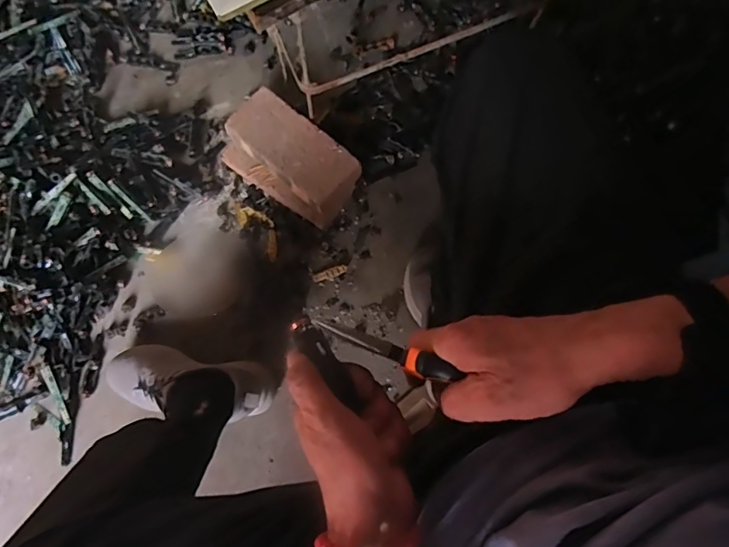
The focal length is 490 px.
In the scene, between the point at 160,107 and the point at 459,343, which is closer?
the point at 459,343

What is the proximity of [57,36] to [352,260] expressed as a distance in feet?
2.161

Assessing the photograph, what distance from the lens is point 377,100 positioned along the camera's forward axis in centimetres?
88.0

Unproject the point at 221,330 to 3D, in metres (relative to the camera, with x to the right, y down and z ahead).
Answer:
(-0.240, 0.095, 0.795)

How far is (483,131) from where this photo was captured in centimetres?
43.9

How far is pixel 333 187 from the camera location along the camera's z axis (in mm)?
757

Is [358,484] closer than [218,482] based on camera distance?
Yes

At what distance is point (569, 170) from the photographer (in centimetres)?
39.6

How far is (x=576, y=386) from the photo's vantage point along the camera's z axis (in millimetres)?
277

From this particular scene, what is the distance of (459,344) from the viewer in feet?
1.015

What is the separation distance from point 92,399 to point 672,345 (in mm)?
778

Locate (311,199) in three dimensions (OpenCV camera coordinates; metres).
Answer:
(-0.084, -0.116, 0.757)

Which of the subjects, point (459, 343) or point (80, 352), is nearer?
point (459, 343)

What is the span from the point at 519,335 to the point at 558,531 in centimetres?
10.3

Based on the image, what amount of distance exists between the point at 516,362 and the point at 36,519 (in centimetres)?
47.2

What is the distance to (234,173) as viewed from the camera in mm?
837

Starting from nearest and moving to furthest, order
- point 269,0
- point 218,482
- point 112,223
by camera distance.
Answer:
point 269,0 → point 218,482 → point 112,223

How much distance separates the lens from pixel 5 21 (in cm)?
82.1

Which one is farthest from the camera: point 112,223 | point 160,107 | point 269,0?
point 160,107

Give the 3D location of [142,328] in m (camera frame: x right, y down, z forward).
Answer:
(-0.369, 0.092, 0.780)

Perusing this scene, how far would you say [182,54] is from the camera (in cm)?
87.9

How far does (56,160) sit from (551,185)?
2.643 ft

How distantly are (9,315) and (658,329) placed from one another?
84.8cm
